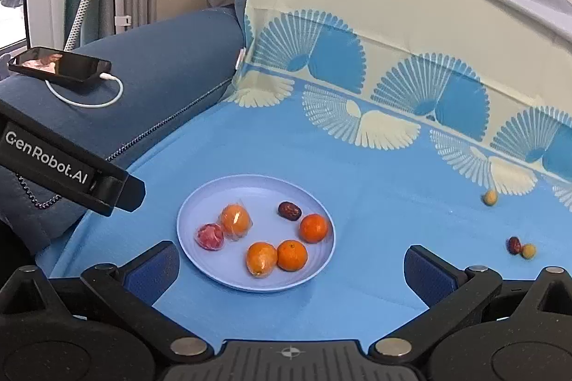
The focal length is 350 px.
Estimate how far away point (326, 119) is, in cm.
74.2
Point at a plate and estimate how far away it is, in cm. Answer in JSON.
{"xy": [260, 193], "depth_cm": 50.8}
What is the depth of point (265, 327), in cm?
34.1
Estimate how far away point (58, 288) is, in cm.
7.4
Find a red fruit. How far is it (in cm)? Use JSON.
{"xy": [211, 237], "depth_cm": 40.4}
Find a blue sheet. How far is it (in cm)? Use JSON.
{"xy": [388, 202], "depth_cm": 55.4}
